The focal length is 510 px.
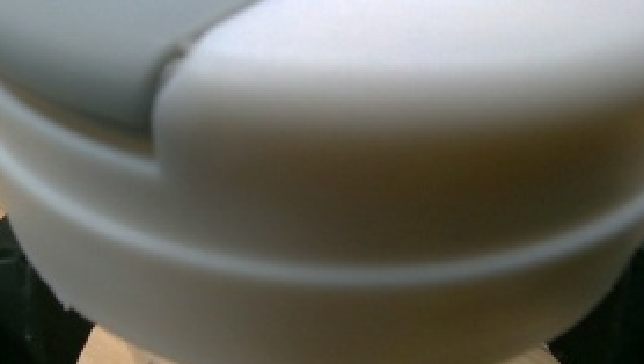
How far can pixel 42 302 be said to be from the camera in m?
0.069

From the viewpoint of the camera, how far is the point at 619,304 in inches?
3.03

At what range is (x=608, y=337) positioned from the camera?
0.079 meters

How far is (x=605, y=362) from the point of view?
0.080 metres

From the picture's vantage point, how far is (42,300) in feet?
0.226
